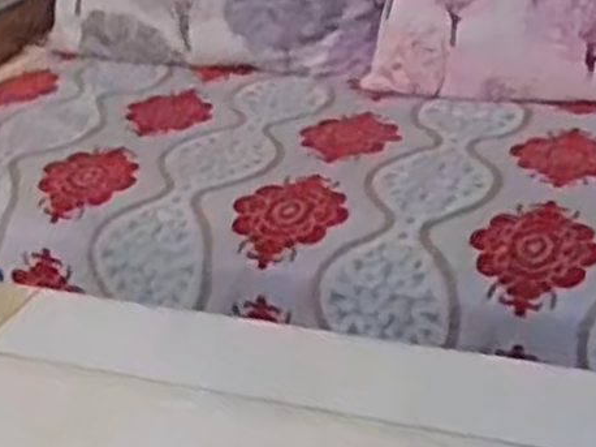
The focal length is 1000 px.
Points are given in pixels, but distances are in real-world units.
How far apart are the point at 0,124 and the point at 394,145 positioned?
53.7 cm

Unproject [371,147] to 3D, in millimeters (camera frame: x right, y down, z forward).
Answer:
(93, -96, 1270)

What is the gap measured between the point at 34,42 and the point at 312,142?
580 mm

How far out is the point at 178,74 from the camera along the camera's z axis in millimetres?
1579

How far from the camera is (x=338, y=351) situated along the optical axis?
40.35 inches

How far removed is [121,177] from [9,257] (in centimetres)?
16.1

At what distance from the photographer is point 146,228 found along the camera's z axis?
1166mm

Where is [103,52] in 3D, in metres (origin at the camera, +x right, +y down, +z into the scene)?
(-0.309, -0.271, 1.586)

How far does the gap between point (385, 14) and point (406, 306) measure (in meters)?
0.57

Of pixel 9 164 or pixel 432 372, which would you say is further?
pixel 9 164

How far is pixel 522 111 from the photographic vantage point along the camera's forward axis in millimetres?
1343

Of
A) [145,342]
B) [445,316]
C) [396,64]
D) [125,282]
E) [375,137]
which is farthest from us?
[396,64]

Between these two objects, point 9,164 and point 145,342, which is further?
point 9,164

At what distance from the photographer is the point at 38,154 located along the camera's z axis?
1281mm

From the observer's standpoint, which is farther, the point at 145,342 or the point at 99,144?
the point at 99,144

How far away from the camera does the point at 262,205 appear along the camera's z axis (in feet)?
3.84

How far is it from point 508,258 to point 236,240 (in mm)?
301

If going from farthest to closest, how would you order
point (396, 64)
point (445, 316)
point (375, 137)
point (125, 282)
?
point (396, 64), point (375, 137), point (125, 282), point (445, 316)

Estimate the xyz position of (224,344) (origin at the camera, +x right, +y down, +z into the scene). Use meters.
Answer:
(-0.072, 0.118, 0.995)

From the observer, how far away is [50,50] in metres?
1.62

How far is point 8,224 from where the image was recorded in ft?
3.98

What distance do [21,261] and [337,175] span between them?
38.8 centimetres

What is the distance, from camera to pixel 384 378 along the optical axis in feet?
3.30
